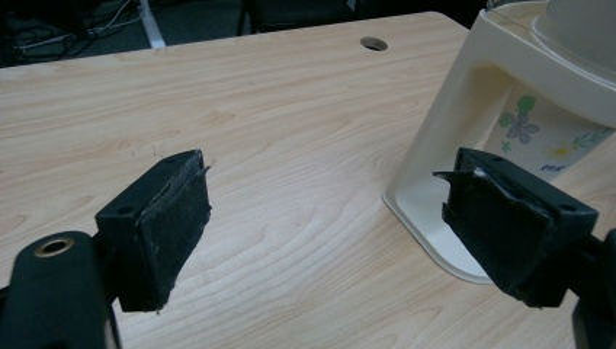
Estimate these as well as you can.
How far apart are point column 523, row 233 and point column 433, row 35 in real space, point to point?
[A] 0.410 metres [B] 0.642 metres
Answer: [B] 0.642 metres
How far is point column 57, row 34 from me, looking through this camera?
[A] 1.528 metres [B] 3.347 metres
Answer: [A] 1.528 metres
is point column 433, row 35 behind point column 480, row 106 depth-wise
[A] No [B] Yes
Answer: [B] Yes
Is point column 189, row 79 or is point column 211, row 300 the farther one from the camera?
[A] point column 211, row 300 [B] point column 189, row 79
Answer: [B] point column 189, row 79
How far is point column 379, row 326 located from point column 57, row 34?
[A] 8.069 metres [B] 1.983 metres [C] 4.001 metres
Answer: [B] 1.983 metres
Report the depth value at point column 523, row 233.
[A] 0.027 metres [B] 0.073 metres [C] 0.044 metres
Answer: [B] 0.073 metres
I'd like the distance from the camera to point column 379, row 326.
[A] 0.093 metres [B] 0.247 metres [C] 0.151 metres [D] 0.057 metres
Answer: [B] 0.247 metres
